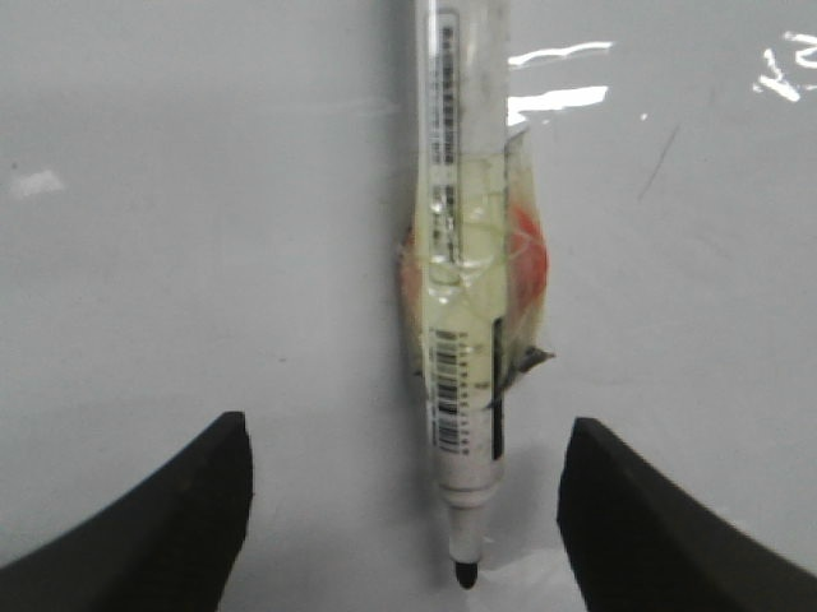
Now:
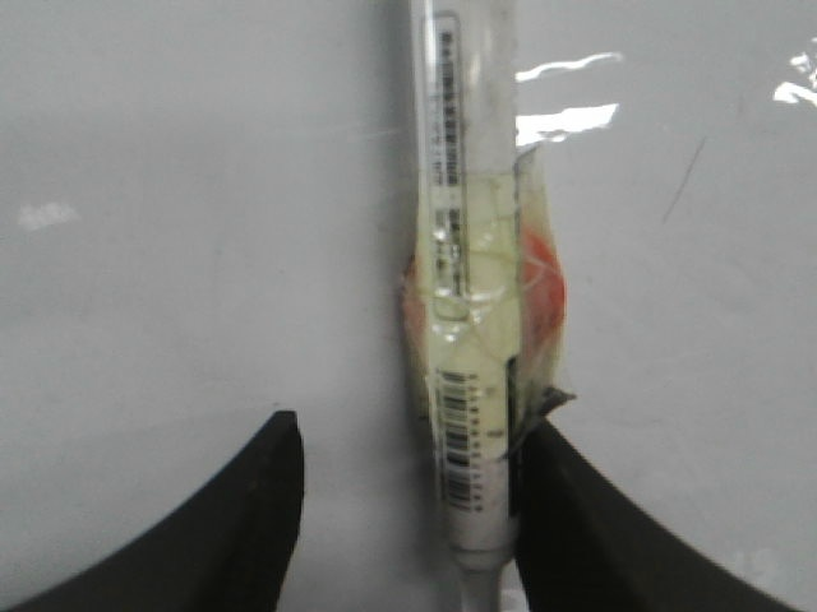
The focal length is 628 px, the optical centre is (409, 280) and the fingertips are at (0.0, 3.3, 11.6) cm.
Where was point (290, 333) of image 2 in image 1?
[294, 297]
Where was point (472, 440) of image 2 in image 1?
[460, 391]
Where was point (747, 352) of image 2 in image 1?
[712, 320]
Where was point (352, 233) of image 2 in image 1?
[355, 205]
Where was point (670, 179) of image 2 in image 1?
[646, 161]
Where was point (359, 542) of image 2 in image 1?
[356, 487]
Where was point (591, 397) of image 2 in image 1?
[569, 357]
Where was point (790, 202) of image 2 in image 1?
[755, 183]
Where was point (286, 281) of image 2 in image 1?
[291, 249]
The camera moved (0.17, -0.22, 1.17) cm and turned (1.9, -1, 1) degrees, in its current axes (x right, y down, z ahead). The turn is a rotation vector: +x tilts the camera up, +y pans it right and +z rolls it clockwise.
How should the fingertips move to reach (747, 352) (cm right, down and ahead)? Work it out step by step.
In image 1: (712, 320)
Lens distortion: small
Without the rotation = (712, 320) rotated by (-1.9, 1, -1) degrees = (727, 336)
Shift in x = 727 - 747 = -20 px
Pixels from centre = 727 - 409 = 318 px
Depth = (focal length * move right - pixels from centre * move ahead) / shift = (628 * 0.17 - 318 * 1.17) / (-20) = (106.76 - 372.06) / (-20) = -265.3 / (-20) = 13.3 cm
Right of the camera = (x - centre x) * depth / focal length = (747 - 409) * 13.3 / 628 = 7.2 cm
Down from the camera = (y - centre y) * depth / focal length = (352 - 280) * 13.3 / 628 = 1.5 cm
From the fingertips = (right, down, depth) - fingertips = (7.2, 1.5, 13.3) - (0.0, 3.3, 11.6) = (7.2, -1.8, 1.7) cm
Is that point where the fingertips would close? no
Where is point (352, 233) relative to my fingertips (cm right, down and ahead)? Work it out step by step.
In image 1: (355, 205)
Lens distortion: small
Without the rotation = (355, 205) rotated by (-1.9, 1, -1) degrees = (365, 227)
Shift in x = 365 - 352 = 13 px
Pixels from centre = 365 - 409 = -44 px
Depth = (focal length * move right - pixels from centre * move ahead) / shift = (628 * 0.17 - (-44) * 1.17) / 13 = (106.76 - (-51.48)) / 13 = 158.24 / 13 = 12.2 cm
Right of the camera = (x - centre x) * depth / focal length = (352 - 409) * 12.2 / 628 = -1.1 cm
Down from the camera = (y - centre y) * depth / focal length = (233 - 280) * 12.2 / 628 = -0.9 cm
From the fingertips = (right, down, depth) - fingertips = (-1.1, -0.9, 12.2) - (0.0, 3.3, 11.6) = (-1.1, -4.2, 0.6) cm
Is that point where the fingertips would close? no
